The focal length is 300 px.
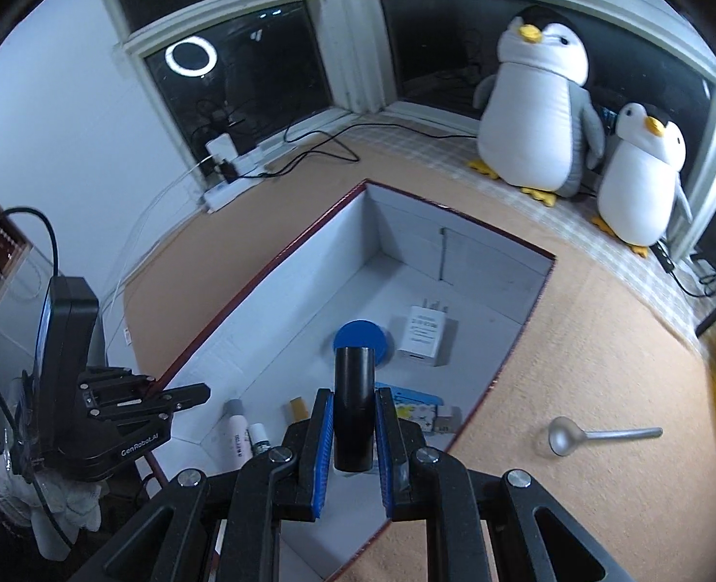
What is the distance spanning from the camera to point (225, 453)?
24.3 cm

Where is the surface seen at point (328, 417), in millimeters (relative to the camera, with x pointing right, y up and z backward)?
(-10, -44, -97)

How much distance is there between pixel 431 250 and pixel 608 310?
227mm

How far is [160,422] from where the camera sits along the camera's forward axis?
0.15 metres

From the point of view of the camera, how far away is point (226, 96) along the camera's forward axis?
45.5 cm

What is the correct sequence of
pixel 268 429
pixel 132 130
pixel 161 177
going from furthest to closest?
1. pixel 161 177
2. pixel 132 130
3. pixel 268 429

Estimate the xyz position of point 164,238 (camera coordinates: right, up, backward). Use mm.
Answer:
(-370, 109, -484)

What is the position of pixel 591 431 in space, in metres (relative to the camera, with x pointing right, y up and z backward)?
(0.220, -0.123, -0.192)

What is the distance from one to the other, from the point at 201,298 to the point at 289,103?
47.9cm

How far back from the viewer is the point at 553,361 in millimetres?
243

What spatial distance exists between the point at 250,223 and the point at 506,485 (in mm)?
471

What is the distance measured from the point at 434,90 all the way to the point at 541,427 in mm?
657

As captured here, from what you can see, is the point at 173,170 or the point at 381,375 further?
the point at 173,170

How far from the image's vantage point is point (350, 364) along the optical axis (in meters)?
0.12

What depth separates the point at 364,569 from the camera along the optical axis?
16.5 cm

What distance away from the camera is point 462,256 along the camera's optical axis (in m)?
0.27

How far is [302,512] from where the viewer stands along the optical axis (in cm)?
5.9

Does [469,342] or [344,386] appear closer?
[344,386]

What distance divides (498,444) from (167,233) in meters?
0.61

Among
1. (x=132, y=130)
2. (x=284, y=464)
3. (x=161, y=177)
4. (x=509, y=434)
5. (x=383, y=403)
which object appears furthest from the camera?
(x=161, y=177)

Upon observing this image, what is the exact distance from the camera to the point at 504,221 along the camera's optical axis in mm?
361

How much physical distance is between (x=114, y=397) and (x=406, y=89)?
0.78 meters

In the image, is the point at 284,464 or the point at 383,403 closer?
the point at 284,464
